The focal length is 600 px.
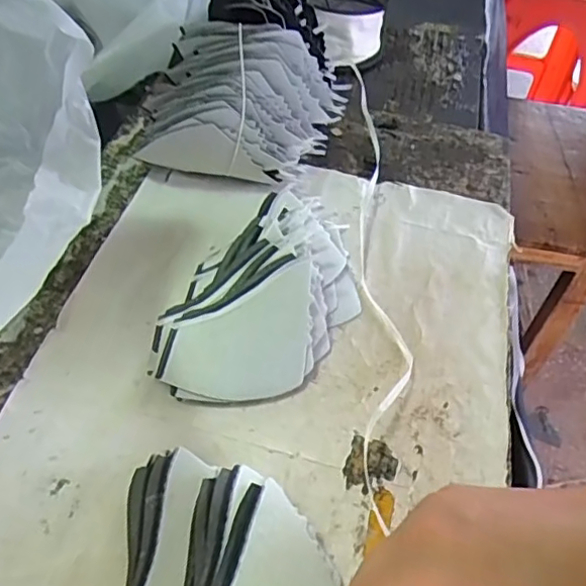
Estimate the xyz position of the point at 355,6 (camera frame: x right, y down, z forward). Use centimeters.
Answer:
(5.3, -24.3, 51.3)

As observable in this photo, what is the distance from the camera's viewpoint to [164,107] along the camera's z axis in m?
0.40

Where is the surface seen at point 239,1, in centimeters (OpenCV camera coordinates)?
(-4.0, -22.2, 46.0)

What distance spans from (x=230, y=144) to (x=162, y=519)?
0.23m

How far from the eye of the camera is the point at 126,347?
13.14 inches

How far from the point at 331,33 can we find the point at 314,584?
0.44m

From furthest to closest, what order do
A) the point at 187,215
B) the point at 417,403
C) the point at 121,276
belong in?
the point at 187,215 > the point at 121,276 > the point at 417,403

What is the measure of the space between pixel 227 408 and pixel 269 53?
0.23m

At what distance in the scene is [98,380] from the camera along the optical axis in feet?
1.05

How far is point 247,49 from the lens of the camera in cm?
39.9

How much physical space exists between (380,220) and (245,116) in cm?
11.5

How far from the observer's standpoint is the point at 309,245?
35.3 centimetres

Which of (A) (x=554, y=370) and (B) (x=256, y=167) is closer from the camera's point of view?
(B) (x=256, y=167)

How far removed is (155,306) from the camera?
35.3 cm

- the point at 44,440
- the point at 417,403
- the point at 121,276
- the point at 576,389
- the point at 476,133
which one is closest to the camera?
the point at 44,440

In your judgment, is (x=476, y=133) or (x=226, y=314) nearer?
(x=226, y=314)

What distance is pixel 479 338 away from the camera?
359mm

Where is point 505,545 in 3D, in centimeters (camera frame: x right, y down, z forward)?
(7.2, 8.5, 20.5)

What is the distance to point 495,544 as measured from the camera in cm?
20.6

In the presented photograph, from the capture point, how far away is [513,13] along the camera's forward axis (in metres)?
1.37

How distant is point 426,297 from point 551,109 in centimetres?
76.2

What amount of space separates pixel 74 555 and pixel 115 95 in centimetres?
36.3

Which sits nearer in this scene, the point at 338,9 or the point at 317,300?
the point at 317,300
